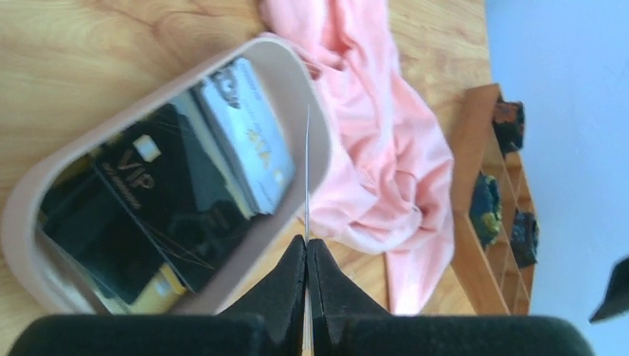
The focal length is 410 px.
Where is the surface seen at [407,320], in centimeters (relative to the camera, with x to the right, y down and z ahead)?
(0.8, 1.2, 3.4)

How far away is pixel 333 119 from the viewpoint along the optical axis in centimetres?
30.7

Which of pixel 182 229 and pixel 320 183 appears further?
pixel 320 183

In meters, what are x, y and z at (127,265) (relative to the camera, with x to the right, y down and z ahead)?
(-0.085, 0.040, 0.183)

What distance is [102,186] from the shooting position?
178 millimetres

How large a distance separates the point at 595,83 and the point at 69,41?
2.637ft

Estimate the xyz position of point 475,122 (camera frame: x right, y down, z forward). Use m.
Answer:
(0.225, -0.077, 0.577)

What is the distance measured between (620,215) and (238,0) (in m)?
0.762

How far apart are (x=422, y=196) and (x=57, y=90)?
12.11 inches

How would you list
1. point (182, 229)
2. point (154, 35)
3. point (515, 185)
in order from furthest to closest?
point (515, 185) > point (154, 35) > point (182, 229)

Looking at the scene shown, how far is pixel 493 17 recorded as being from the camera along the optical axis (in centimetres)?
79.7

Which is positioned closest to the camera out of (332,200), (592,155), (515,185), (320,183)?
(320,183)

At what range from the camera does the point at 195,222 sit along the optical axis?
0.215 m

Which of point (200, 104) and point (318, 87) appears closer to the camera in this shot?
point (200, 104)

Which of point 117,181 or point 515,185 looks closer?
point 117,181

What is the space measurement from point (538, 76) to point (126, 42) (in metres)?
0.762

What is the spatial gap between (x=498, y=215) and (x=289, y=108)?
38.4 centimetres

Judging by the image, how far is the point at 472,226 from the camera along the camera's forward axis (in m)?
0.485

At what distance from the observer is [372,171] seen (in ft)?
1.204

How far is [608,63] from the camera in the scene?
69.8cm

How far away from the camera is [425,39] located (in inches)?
20.77

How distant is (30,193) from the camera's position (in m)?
0.148

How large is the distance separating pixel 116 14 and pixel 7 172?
0.097 m
